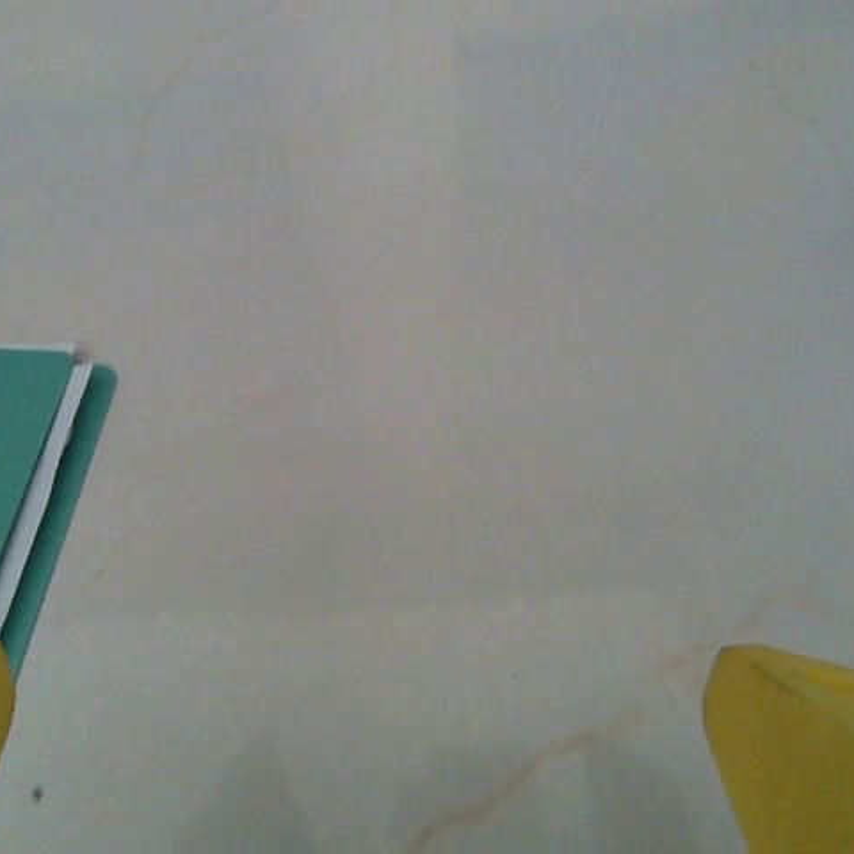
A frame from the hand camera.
At what distance from the camera does the white paper sheet @ (34, 499) appear? (in m) No need to be exact.
0.18 m.
Tell me the sideways offset of the white paper sheet @ (34, 499) relative to the end effector. (in m) No need to be exact.
Left: 0.08 m.
